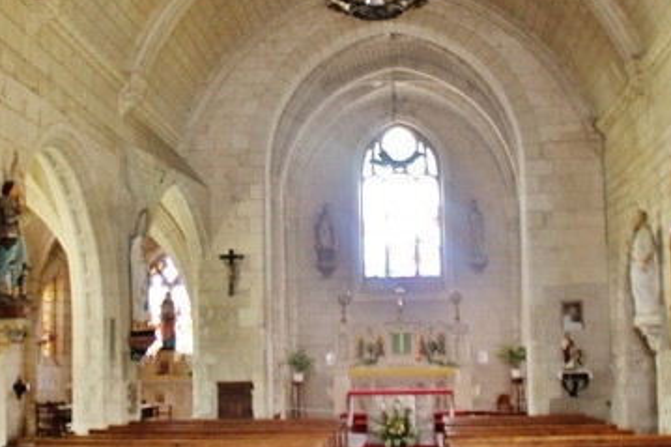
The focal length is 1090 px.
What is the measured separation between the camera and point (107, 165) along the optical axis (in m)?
13.3

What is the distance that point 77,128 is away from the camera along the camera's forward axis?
39.7 feet

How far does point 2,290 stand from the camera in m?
9.39

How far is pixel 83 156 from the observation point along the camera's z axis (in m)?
12.3

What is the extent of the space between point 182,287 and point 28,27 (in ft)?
57.4

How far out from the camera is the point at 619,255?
16169 mm

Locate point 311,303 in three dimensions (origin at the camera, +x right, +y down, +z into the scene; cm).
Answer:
(-56, 181, 2464)

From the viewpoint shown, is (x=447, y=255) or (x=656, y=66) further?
(x=447, y=255)

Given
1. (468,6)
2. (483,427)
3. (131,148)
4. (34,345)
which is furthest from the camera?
(34,345)

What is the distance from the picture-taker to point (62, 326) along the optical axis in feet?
84.3

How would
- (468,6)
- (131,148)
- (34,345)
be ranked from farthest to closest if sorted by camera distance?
(34,345) → (468,6) → (131,148)

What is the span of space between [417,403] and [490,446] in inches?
309

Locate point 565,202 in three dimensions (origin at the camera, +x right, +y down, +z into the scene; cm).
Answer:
(362, -33, 1735)

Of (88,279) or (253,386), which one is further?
(253,386)

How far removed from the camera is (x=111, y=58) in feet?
43.5

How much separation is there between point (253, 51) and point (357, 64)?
3175 mm

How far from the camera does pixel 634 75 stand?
1369 cm

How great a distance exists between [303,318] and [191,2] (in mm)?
11345

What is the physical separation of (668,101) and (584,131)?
4.65m

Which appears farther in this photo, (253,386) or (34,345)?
(34,345)

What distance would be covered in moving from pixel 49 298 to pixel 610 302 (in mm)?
14006

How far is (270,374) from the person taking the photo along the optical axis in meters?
18.3

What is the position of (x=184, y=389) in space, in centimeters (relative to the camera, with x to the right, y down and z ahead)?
(-357, 391, 2558)
